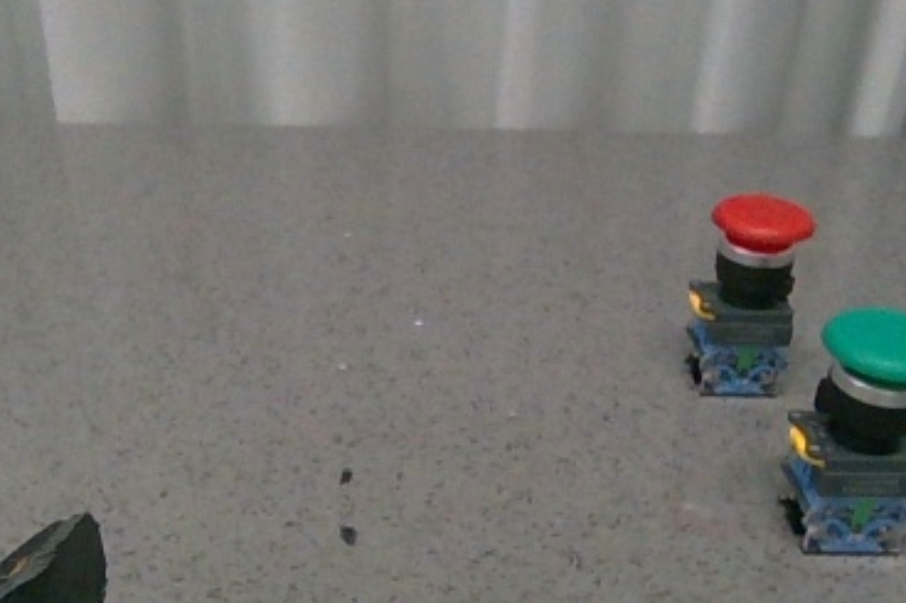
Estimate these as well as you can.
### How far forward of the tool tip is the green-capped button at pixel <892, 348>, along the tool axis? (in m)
0.174

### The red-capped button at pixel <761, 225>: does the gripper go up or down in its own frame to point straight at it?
down

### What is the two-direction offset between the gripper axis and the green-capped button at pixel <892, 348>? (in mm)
138 right, 82 down

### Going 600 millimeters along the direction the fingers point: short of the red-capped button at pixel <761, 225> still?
No

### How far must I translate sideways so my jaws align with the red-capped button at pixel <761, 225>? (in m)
0.128 right

